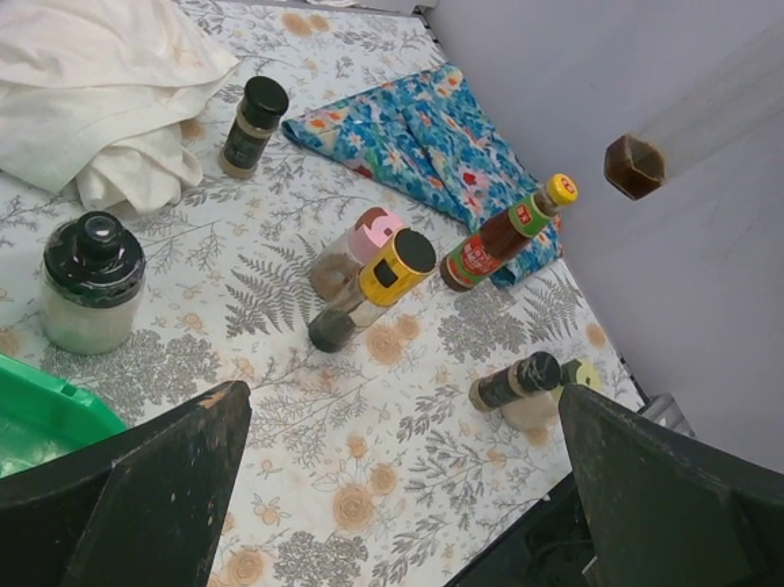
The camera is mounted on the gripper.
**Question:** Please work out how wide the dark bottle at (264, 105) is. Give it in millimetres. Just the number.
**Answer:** 35

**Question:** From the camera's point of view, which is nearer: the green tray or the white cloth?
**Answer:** green tray

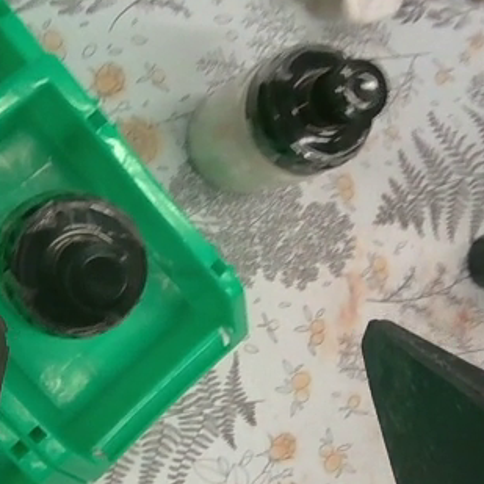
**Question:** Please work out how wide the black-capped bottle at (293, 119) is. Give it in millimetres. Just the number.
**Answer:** 56

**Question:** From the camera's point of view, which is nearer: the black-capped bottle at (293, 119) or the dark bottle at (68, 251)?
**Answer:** dark bottle

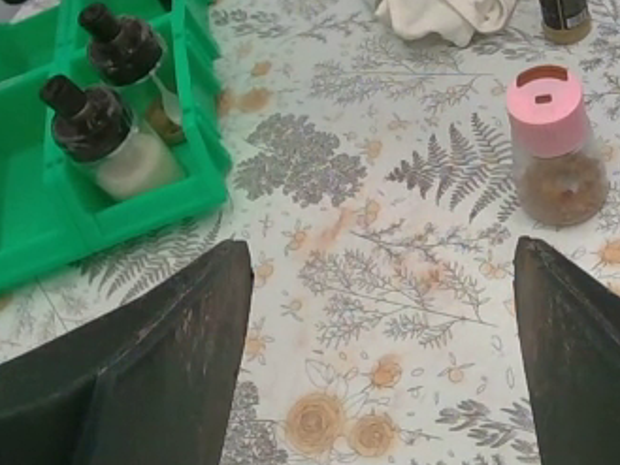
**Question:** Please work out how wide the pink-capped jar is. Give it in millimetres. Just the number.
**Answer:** 50

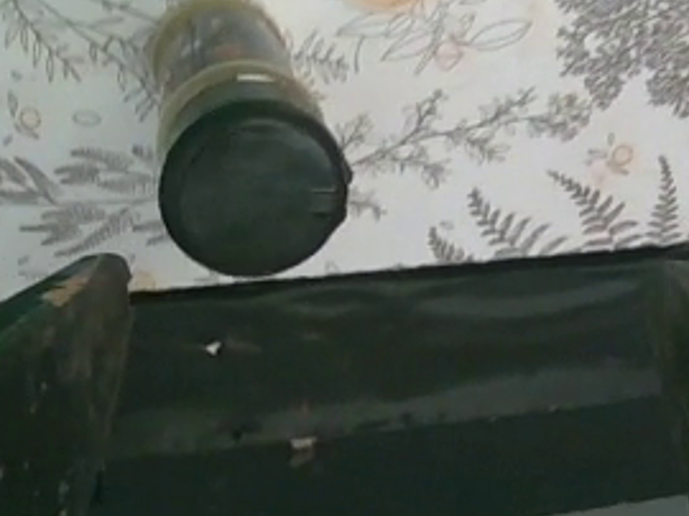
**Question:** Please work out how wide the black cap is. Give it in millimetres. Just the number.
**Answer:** 40

